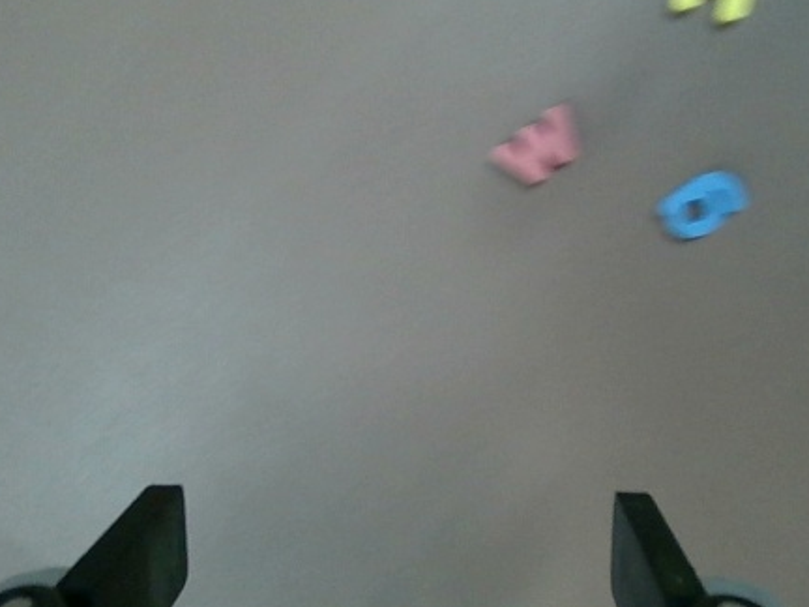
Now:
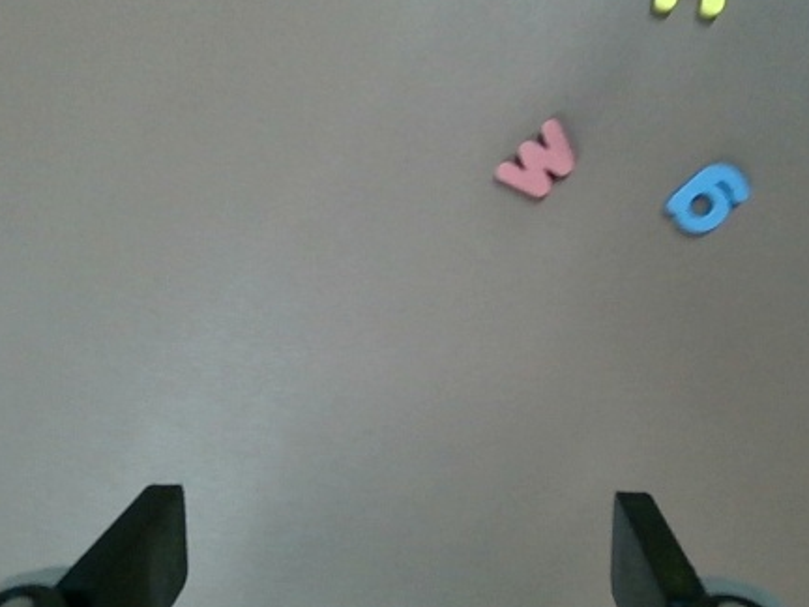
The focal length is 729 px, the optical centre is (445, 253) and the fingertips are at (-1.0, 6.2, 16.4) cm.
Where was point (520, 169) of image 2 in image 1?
[518, 153]
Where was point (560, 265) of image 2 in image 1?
[546, 255]
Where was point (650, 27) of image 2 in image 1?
[668, 25]
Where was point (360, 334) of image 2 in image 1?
[334, 302]
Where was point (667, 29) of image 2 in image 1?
[684, 29]
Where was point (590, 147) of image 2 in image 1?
[592, 138]
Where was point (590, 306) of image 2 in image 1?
[571, 299]
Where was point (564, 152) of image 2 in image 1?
[564, 141]
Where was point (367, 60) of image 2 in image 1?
[374, 22]
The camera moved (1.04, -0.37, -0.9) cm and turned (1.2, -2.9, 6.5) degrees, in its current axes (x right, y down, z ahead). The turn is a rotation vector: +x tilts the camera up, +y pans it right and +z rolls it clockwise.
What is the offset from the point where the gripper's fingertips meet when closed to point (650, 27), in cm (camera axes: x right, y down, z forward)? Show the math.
Match in image 1: (668, 25)
Lens distortion: small
With the camera's turn undone = (668, 25) rotated by (-1.2, 2.9, -6.5) degrees = (680, 12)
Parallax in x = 680 - 650 = 30 px
Pixels from centre = 680 - 445 = 235 px
Depth = (focal length · move right - pixels from centre · move ahead) / parallax = (729 · 1.04 - 235 · (-0.9)) / 30 = (758.16 - (-211.5)) / 30 = 969.66 / 30 = 32.3 cm
Right of the camera = (x - centre x) · depth / focal length = (650 - 445) · 32.3 / 729 = 9.1 cm
Down from the camera = (y - centre y) · depth / focal length = (27 - 253) · 32.3 / 729 = -10.0 cm
From the fingertips = (right, down, depth) - fingertips = (9.1, -10.0, 32.3) - (-1.0, 6.2, 16.4) = (10.1, -16.2, 15.9) cm
Would the fingertips close on that exact spot? no
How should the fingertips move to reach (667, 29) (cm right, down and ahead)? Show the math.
Match in image 1: (684, 29)
Lens distortion: small
With the camera's turn undone = (684, 29) rotated by (-1.2, 2.9, -6.5) degrees = (697, 14)
Parallax in x = 697 - 667 = 30 px
Pixels from centre = 697 - 445 = 252 px
Depth = (focal length · move right - pixels from centre · move ahead) / parallax = (729 · 1.04 - 252 · (-0.9)) / 30 = (758.16 - (-226.8)) / 30 = 984.96 / 30 = 32.8 cm
Right of the camera ≈ 10.1 cm
Down from the camera ≈ -10.2 cm
From the fingertips = (right, down, depth) - fingertips = (10.1, -10.2, 32.8) - (-1.0, 6.2, 16.4) = (11.1, -16.4, 16.4) cm
Would the fingertips close on that exact spot? no
